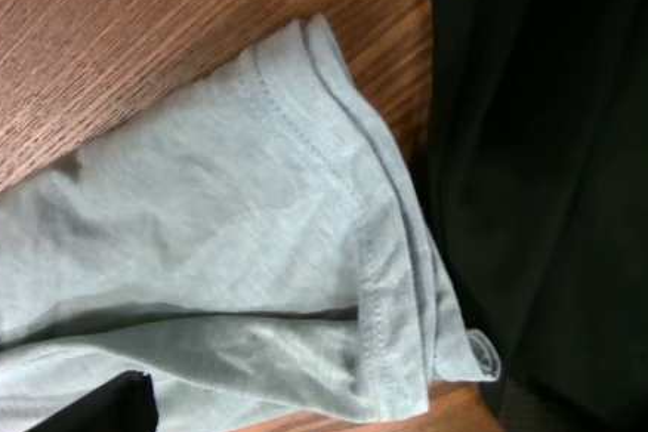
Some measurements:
The straight-line distance between the gripper tips and the black garment located at (x=617, y=198) is 12.9 cm.
